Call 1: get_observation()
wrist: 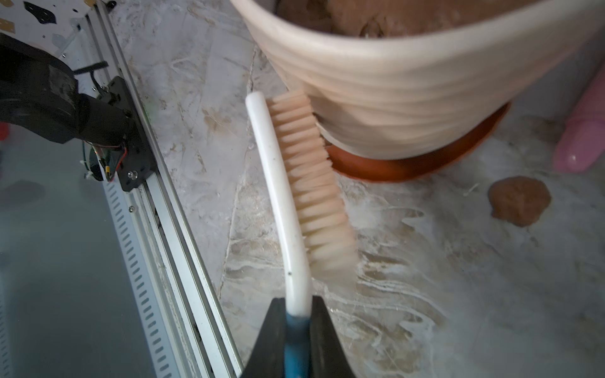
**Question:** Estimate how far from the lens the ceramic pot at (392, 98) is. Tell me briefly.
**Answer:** Approximately 8.9 centimetres.

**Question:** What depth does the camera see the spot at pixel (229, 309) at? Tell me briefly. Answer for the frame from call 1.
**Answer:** The spot at pixel (229, 309) sits about 26.8 centimetres away.

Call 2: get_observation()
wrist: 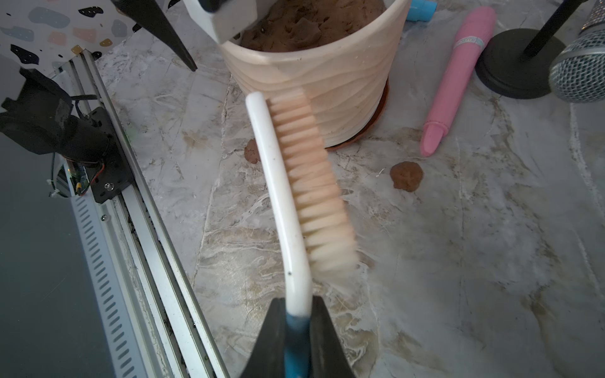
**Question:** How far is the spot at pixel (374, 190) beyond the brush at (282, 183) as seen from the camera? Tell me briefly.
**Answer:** 21.2 centimetres farther.

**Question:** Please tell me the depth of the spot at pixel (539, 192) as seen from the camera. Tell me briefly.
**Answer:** Maybe 26.5 centimetres.

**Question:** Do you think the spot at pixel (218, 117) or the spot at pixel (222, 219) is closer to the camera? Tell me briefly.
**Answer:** The spot at pixel (222, 219) is nearer the lens.

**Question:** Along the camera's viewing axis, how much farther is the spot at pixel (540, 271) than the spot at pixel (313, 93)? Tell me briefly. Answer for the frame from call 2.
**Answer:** I'd say 4.1 centimetres.

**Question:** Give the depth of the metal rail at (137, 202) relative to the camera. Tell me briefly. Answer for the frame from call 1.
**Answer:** That's 33.9 centimetres.

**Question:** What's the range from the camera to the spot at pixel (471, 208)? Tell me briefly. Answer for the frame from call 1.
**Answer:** 20.0 centimetres from the camera.

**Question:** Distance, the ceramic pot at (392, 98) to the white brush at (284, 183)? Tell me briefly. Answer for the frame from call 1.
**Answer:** Roughly 5.7 centimetres in a straight line.

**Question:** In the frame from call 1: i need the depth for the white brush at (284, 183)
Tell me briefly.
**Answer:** 8.8 centimetres from the camera.

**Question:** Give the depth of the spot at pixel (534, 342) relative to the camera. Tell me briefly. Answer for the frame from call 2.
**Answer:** 22.2 centimetres from the camera.

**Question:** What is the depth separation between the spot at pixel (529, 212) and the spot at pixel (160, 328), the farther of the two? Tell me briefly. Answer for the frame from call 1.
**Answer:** Roughly 11.1 centimetres.

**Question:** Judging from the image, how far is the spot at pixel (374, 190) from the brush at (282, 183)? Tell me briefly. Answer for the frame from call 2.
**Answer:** Around 24.0 centimetres, point to point.

